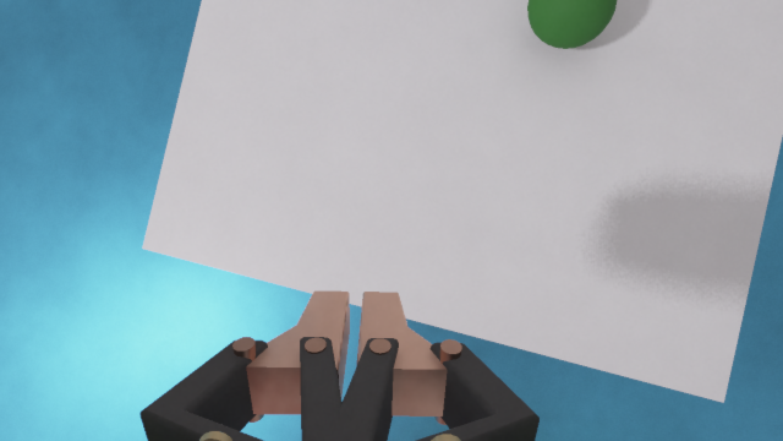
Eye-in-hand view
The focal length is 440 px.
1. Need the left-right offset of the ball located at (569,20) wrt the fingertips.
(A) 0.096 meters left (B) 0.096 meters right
B
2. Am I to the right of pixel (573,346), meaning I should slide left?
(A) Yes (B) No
B
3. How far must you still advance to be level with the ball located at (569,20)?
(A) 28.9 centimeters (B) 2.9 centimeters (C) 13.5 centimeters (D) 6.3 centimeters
C
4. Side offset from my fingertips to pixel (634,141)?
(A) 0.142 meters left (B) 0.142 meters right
B
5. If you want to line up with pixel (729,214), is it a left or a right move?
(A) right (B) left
A
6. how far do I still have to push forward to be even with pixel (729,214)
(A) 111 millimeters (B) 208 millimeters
A
